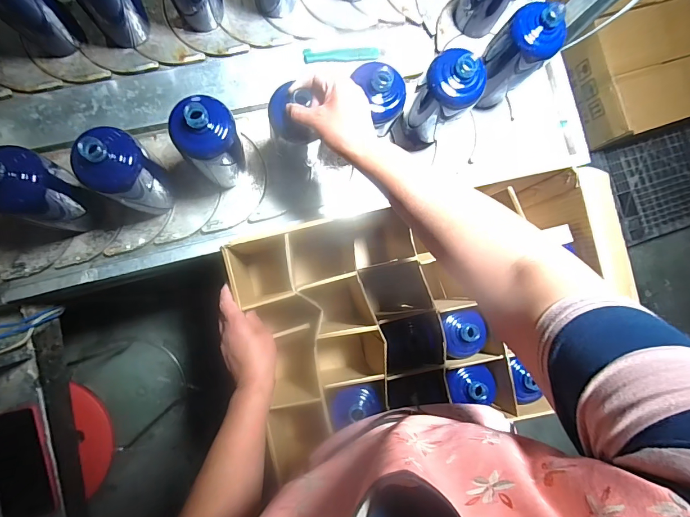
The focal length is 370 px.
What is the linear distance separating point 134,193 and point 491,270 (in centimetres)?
48.7

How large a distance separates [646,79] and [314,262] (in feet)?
4.217

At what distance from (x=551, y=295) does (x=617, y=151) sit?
4.518 feet

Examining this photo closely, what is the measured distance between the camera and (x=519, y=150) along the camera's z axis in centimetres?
67.4

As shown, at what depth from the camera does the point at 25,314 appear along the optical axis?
567 millimetres

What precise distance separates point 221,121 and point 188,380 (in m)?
1.023

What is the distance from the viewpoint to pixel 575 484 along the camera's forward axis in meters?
0.186

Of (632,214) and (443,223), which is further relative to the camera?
(632,214)

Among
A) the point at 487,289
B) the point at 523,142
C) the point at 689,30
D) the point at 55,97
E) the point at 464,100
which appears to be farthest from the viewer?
the point at 689,30

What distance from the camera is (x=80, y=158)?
40.9 cm

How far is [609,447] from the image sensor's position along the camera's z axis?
0.197 m

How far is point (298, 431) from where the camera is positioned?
2.177 ft

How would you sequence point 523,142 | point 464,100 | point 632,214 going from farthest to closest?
point 632,214 → point 523,142 → point 464,100

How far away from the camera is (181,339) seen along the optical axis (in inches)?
47.61

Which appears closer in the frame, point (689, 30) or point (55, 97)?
point (55, 97)

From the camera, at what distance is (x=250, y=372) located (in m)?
0.456

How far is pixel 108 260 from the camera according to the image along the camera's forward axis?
0.580 metres

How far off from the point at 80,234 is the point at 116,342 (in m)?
0.745

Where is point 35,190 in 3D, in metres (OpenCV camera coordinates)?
(-0.367, -0.080, 0.425)

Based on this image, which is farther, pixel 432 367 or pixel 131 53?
pixel 131 53

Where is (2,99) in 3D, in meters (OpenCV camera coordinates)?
(-0.537, -0.249, 0.564)

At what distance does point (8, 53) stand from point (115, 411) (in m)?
1.001

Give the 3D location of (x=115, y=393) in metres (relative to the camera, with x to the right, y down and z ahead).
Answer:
(-0.735, 0.432, 1.138)
